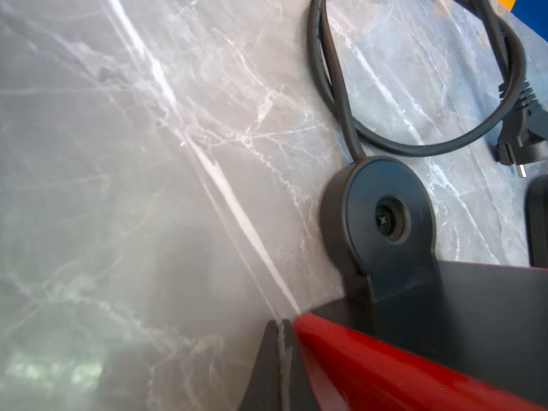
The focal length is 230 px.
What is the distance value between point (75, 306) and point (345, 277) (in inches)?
4.17

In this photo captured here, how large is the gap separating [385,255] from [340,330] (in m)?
0.043

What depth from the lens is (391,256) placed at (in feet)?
0.343

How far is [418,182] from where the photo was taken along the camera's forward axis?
12.1 centimetres

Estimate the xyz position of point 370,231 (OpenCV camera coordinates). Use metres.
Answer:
(0.044, 0.011, 0.104)

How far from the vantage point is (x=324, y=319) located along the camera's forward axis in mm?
89

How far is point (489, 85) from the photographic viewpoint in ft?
0.644

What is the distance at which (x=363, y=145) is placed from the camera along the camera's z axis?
0.134m

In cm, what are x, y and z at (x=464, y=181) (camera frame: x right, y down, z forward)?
(13.9, -1.6, 16.2)

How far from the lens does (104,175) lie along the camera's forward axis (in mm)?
88

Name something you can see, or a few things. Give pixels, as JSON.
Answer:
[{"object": "black cable", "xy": [422, 149]}]

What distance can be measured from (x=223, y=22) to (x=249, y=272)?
11.6cm

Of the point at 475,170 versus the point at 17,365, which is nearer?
the point at 17,365

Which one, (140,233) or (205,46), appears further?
(205,46)

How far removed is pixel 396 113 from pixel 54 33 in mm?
177

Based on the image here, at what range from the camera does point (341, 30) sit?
0.143 metres

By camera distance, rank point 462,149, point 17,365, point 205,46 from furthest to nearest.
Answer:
point 462,149, point 205,46, point 17,365

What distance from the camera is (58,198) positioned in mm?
83
